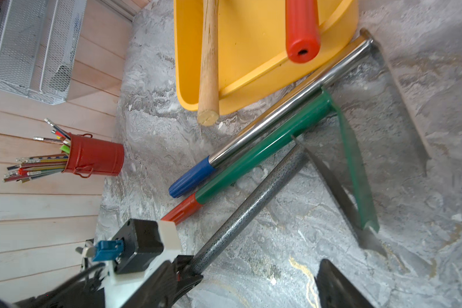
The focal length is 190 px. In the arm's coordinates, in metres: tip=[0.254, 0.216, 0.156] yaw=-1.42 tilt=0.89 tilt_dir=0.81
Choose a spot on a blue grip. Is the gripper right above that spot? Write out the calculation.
Blue grip: at (203, 169)
Going straight down, the gripper lands at: (330, 235)
Gap right in the picture: about -0.180 m
Gap up in the picture: about 0.081 m
Picture right, in the arm's axes = (cos(yaw), sin(yaw)) = (cos(-1.42), sin(-1.42)) = (0.150, -0.989)
Picture up, in the arm's axes = (-sin(yaw), cos(yaw)) = (0.989, 0.150)
Move = gap right * picture right + gap up * picture up = -0.180 * (0.150, -0.989) + 0.081 * (0.989, 0.150) = (0.053, 0.190) m
Goal = tip + move = (0.254, 0.216) + (0.053, 0.190) = (0.307, 0.406) m
Length of the move = sqrt(0.053^2 + 0.190^2) = 0.197 m
Lined up (within 0.02 m)? 0.197 >= 0.02, so no
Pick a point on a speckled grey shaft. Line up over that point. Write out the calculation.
Speckled grey shaft: at (293, 161)
Going straight down, the gripper lands at: (330, 235)
Gap right in the picture: about -0.028 m
Gap up in the picture: about 0.075 m
Picture right, in the arm's axes = (cos(yaw), sin(yaw)) = (cos(-1.42), sin(-1.42)) = (0.150, -0.989)
Picture up, in the arm's axes = (-sin(yaw), cos(yaw)) = (0.989, 0.150)
Move = gap right * picture right + gap up * picture up = -0.028 * (0.150, -0.989) + 0.075 * (0.989, 0.150) = (0.070, 0.039) m
Goal = tip + move = (0.254, 0.216) + (0.070, 0.039) = (0.324, 0.255) m
Length of the move = sqrt(0.070^2 + 0.039^2) = 0.080 m
Lined up already (within 0.02 m)? 0.080 >= 0.02, so no
